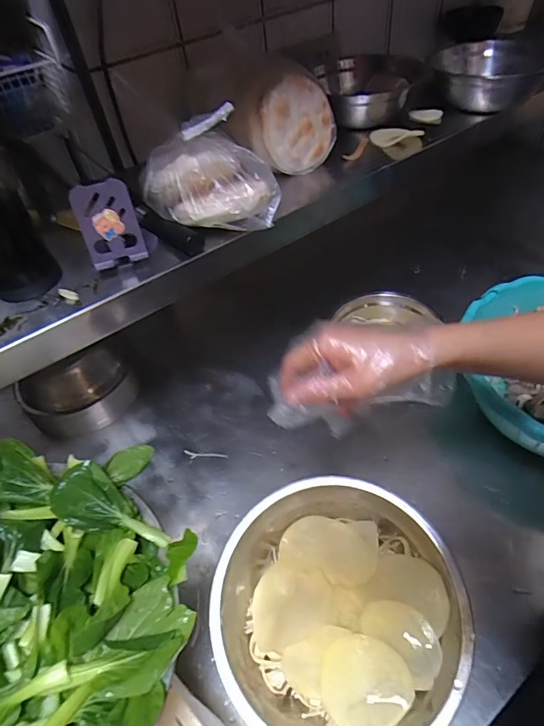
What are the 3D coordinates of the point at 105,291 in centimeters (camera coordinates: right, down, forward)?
(-18.8, -8.0, 48.9)

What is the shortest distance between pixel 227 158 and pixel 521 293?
0.481 metres

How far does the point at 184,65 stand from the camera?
626mm

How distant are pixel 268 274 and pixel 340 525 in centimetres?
57.6

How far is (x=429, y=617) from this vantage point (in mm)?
335

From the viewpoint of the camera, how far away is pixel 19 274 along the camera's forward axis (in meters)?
0.462

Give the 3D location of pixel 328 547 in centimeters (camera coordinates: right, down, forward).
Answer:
(4.9, 16.2, 38.0)

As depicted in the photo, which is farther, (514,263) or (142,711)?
(514,263)

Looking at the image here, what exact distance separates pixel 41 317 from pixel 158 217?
0.570ft

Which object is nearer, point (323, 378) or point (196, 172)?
point (323, 378)

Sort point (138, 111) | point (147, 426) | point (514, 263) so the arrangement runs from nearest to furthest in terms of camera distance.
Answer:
point (138, 111), point (147, 426), point (514, 263)

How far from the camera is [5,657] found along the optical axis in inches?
12.27

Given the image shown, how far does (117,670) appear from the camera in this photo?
292mm

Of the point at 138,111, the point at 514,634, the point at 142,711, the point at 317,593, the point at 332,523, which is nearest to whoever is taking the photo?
the point at 142,711

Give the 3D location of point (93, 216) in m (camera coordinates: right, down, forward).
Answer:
(-0.184, -0.152, 0.446)

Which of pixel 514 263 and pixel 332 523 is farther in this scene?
pixel 514 263

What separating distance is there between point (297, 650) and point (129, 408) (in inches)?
19.63

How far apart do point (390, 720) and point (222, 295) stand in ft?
2.332

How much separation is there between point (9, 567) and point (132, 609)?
123 millimetres

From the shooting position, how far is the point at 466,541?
529 mm

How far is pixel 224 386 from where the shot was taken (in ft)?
2.397

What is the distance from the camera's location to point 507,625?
46.4cm

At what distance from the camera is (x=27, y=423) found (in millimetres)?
730
